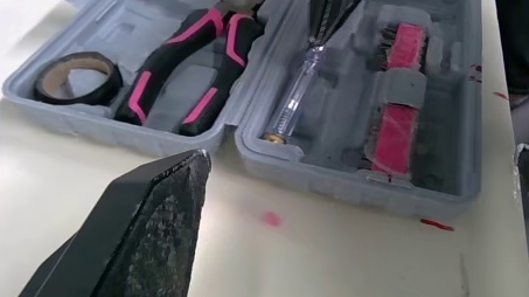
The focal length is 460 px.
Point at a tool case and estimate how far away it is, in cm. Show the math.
Location: (123, 20)
Endpoints: (70, 24), (480, 109)
Size in the image = √((480 - 70)² + (109 - 24)²) = 419 px
True size ≈ 24.6 cm
Distance from the camera = focal length · true size / size in the image = 460 · 24.6 / 419 = 27.0 cm
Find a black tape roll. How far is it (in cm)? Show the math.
Location: (55, 75)
Endpoints: (37, 78), (120, 78)
Size in the image = 120 - 37 = 83 px
True size ≈ 4.5 cm
Distance from the camera = focal length · true size / size in the image = 460 · 4.5 / 83 = 24.9 cm
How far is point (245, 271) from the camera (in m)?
0.198
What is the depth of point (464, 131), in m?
0.242
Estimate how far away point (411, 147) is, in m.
0.229
